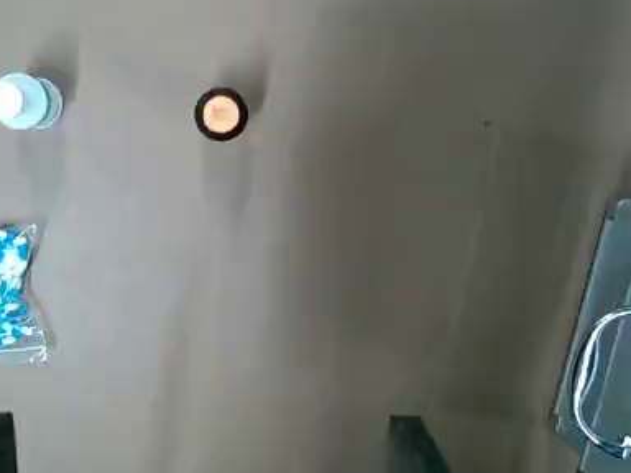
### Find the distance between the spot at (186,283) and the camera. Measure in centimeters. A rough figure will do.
around 61 centimeters

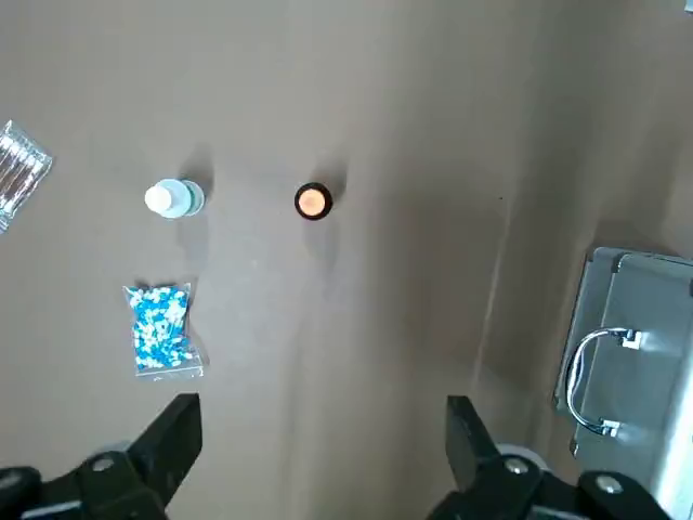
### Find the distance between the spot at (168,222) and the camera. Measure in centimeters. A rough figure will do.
around 56 centimeters

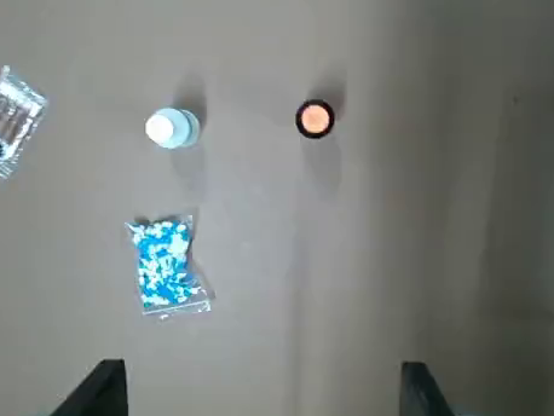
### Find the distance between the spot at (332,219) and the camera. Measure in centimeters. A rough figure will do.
around 62 centimeters

